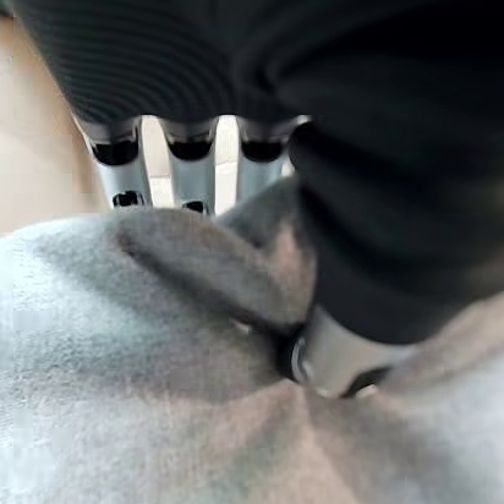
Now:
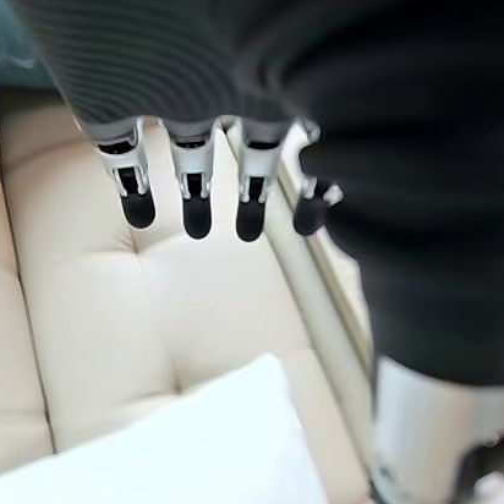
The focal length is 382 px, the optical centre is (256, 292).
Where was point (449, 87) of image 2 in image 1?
on the gripper
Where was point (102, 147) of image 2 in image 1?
on the gripper
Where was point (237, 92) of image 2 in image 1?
on the gripper
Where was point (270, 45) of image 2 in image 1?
on the gripper
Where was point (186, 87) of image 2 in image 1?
on the gripper
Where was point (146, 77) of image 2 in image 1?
on the gripper
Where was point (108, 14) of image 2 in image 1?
on the gripper
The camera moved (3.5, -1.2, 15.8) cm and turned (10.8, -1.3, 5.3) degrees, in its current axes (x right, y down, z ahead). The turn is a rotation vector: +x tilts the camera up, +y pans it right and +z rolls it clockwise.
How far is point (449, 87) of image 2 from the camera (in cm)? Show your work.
Same point in image 1: it moves with the camera, so can't triangulate
Depth by eye ≈ 4.6 cm
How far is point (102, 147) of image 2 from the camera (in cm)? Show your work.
Same point in image 1: it moves with the camera, so can't triangulate
Depth by eye ≈ 11.1 cm
